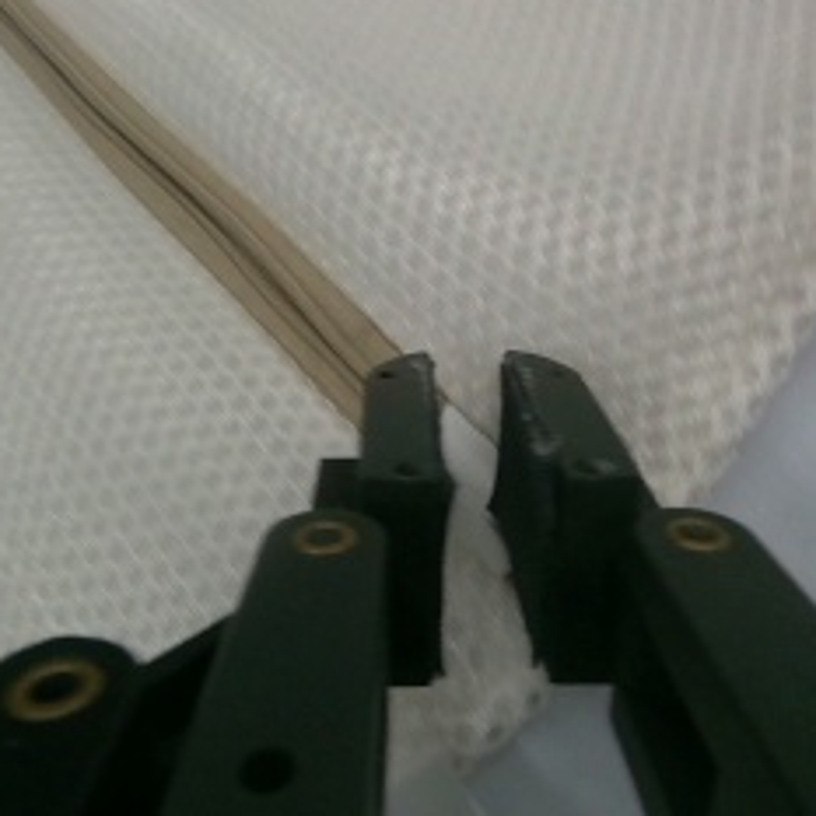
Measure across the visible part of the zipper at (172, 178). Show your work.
Real span ≈ 1.3 cm
Endpoints: (145, 206), (195, 156)
Apparent span = √((195 − 145)² + (206 − 156)²) = 71 px
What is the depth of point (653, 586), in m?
0.064
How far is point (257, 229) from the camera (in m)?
0.132
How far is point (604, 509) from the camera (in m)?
0.072
